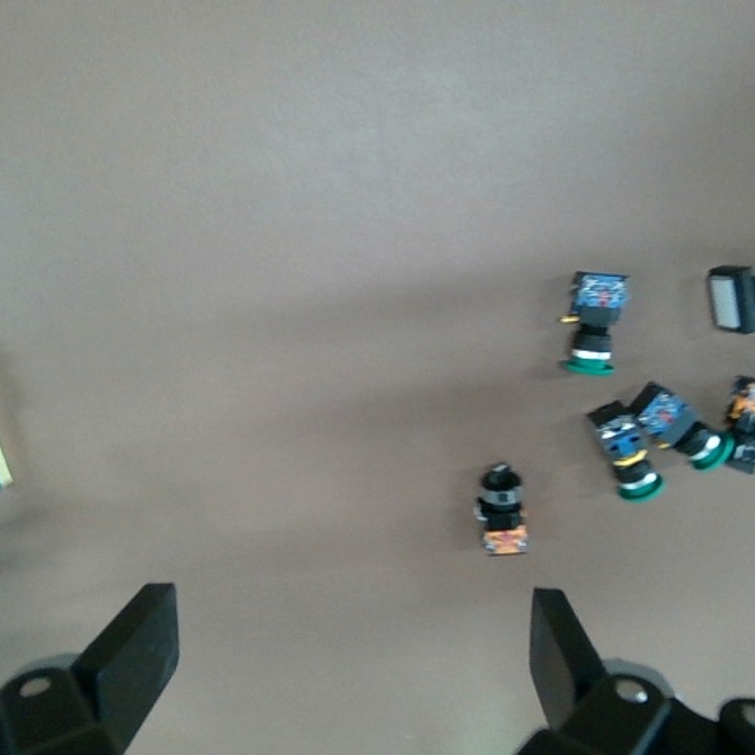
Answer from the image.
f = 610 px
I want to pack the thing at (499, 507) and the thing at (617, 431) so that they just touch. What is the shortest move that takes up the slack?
7.1 cm.
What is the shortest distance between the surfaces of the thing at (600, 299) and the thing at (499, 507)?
9.8 cm.
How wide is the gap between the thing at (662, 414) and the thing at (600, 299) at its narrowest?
3.6 cm.
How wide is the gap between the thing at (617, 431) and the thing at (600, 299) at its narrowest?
3.0 cm.
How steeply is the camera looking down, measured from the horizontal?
74 degrees.
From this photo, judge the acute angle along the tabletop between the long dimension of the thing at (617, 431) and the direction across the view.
60 degrees.
